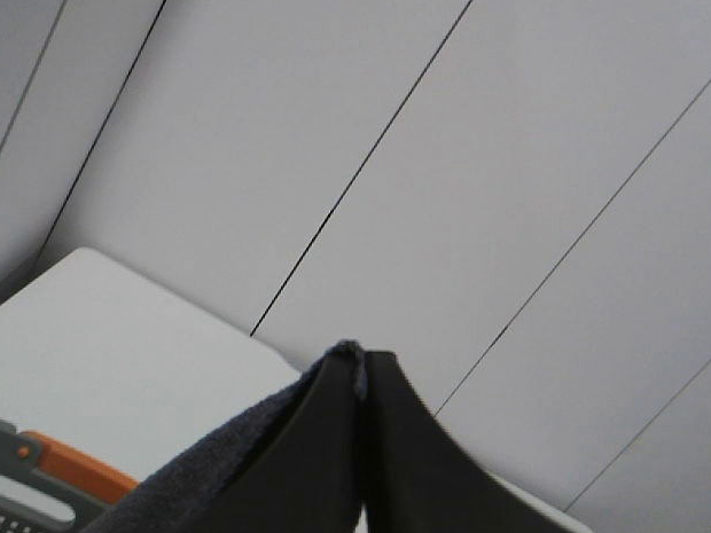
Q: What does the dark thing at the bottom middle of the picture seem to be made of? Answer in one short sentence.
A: It seems to be made of soft fabric.
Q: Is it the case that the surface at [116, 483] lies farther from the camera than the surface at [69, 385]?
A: no
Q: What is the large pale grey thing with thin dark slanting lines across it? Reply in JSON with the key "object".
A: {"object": "panelled wall"}
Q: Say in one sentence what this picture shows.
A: A tilted view shows a dark navy-grey cloth hanging in front of a white surface and pale grey panels, with part of an orange and dark grey object at the lower left.
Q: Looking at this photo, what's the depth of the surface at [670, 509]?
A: 131.8 centimetres
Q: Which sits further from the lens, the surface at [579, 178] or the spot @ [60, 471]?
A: the surface at [579, 178]
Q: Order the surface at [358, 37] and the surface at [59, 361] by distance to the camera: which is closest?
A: the surface at [59, 361]
